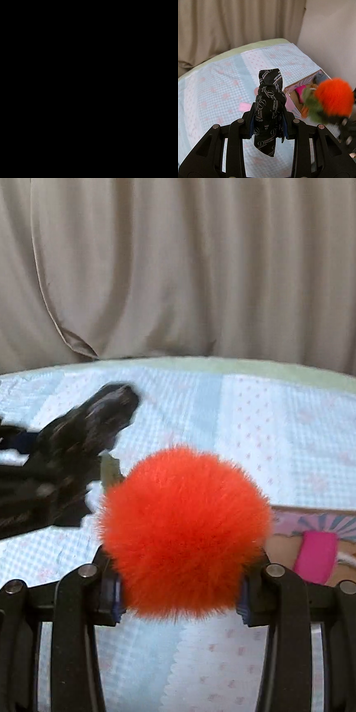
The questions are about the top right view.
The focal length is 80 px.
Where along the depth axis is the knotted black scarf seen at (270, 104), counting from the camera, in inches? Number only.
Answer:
3.7
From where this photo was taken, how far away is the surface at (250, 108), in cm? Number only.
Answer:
42.8
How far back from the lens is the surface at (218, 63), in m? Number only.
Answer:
0.596
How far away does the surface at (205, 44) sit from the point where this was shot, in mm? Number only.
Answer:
462
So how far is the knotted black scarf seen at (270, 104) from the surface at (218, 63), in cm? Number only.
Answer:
68.6
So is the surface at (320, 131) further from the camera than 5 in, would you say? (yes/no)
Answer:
no
